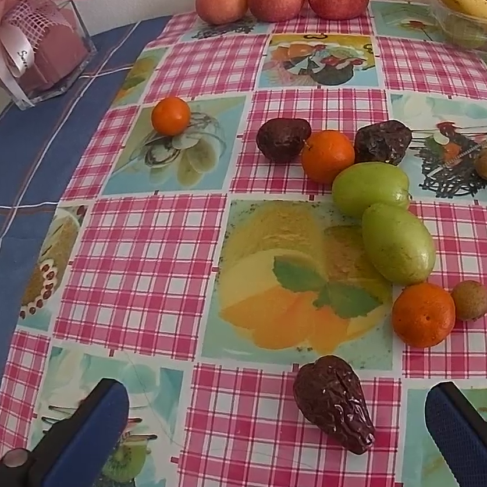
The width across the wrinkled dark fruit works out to 0.03 m.
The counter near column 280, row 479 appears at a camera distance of 0.17 m.
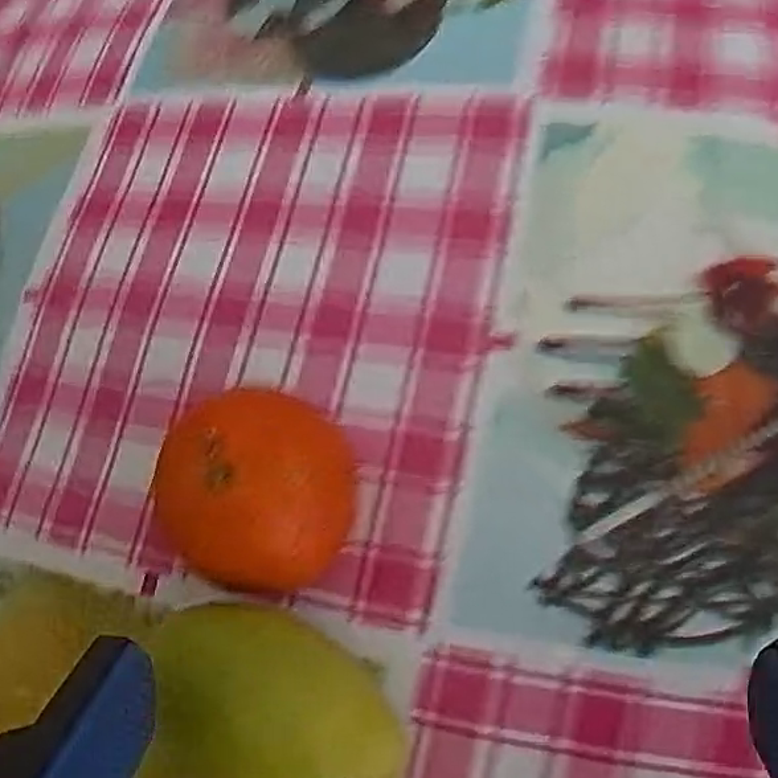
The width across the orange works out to 0.04 m.
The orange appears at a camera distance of 0.14 m.
